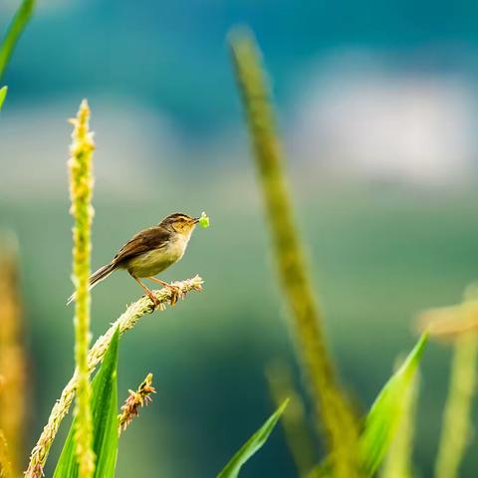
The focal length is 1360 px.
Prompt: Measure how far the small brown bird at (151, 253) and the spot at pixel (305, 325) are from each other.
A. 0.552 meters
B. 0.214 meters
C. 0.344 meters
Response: A.

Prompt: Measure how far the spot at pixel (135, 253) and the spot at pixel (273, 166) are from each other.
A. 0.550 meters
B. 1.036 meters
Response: A.

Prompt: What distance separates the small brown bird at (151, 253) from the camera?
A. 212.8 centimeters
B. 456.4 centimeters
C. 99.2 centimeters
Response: C.

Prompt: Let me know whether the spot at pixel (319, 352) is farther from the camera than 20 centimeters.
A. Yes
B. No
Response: A.

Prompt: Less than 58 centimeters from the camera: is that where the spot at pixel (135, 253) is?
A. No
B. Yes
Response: A.

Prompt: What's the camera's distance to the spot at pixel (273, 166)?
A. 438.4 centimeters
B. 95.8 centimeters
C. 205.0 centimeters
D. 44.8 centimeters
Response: D.

